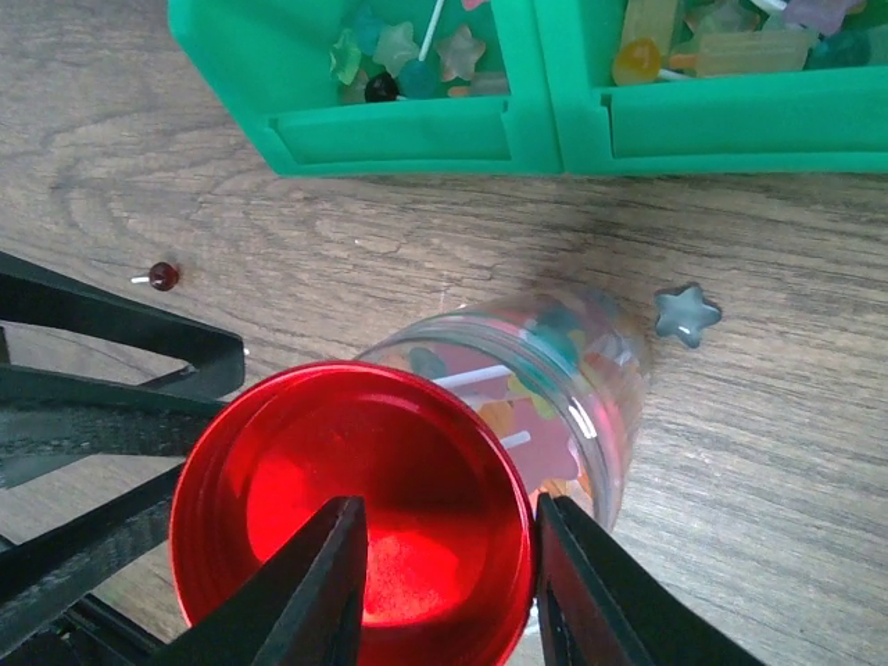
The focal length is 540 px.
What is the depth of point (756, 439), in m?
0.186
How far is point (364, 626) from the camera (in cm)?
9.8
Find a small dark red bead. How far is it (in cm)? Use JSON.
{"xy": [164, 274], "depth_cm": 29.4}
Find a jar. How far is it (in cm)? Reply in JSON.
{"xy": [547, 364], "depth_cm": 11.5}
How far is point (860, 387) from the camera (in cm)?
17.1
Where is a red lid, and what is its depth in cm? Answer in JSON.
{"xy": [325, 430], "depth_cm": 10.0}
